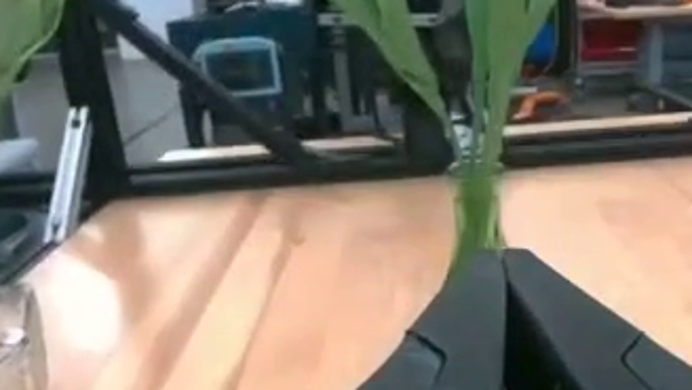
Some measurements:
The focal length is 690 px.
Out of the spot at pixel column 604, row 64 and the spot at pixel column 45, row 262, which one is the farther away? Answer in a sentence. That would be the spot at pixel column 604, row 64.
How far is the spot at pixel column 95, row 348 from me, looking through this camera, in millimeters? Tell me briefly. About 502 mm from the camera.
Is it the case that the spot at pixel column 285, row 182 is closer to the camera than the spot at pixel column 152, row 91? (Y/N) Y
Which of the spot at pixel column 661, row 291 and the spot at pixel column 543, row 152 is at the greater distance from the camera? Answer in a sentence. The spot at pixel column 543, row 152 is more distant.
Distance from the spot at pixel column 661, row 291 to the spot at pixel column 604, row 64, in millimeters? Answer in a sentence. They're about 3326 mm apart.
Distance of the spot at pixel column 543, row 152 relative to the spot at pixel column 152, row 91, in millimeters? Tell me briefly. Estimated: 4625 mm.
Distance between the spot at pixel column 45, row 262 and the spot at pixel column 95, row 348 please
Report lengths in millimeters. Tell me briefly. About 194 mm, straight-line.
